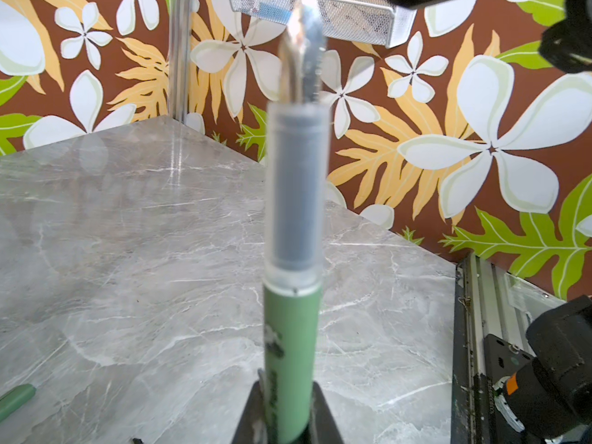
The scene depth at the surface at column 219, row 94 is 0.711 meters.
In camera coordinates, the surface at column 468, row 30 has a depth of 0.478 meters.
The 3D distance between the surface at column 468, row 30 and the surface at column 219, row 94 comes to 0.498 meters.
The estimated depth of the surface at column 80, row 376 from the camera is 0.265 meters.
For the surface at column 183, row 431 versus the surface at column 113, row 71, the deeper object is the surface at column 113, row 71.
From the viewpoint of this photo, the surface at column 485, row 405 is 0.359 meters away.
